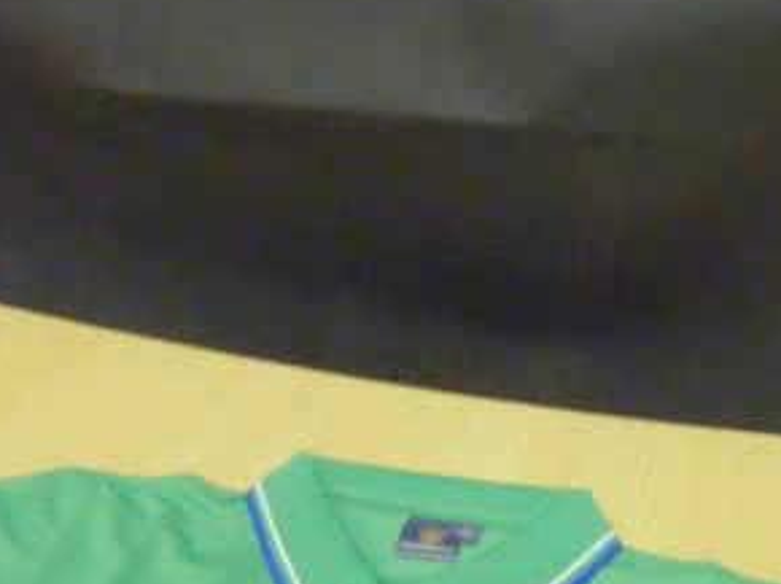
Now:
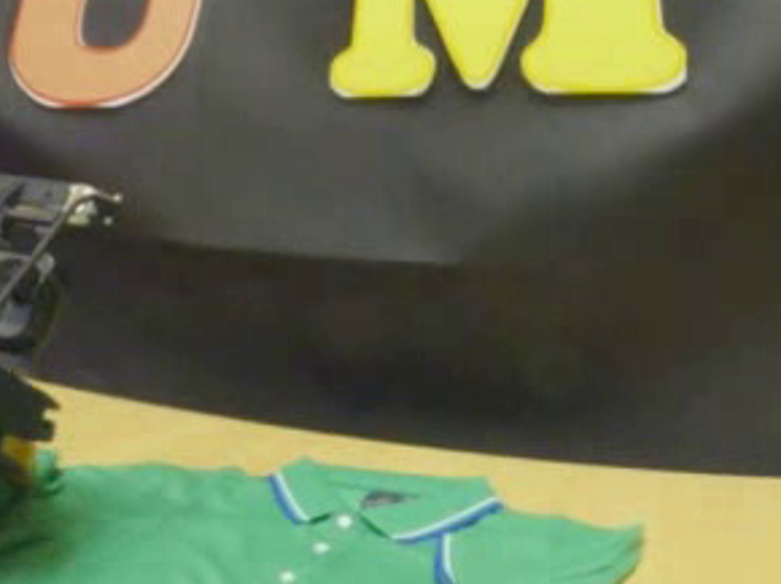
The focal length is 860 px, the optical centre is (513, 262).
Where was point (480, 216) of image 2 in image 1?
[572, 54]
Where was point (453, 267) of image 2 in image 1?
[526, 132]
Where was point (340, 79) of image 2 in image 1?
out of view
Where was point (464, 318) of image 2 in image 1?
[541, 210]
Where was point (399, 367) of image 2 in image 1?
[439, 276]
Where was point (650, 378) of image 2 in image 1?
out of view
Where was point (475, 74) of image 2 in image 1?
out of view
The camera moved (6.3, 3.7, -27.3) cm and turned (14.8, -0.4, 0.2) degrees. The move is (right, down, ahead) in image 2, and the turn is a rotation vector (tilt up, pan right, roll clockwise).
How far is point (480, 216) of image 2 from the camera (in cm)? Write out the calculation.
Match in image 1: (572, 54)
Lens distortion: too large to triangulate
Depth ≈ 74.6 cm
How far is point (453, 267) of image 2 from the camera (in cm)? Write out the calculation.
Match in image 1: (526, 132)
Lens distortion: too large to triangulate
Depth ≈ 75.8 cm
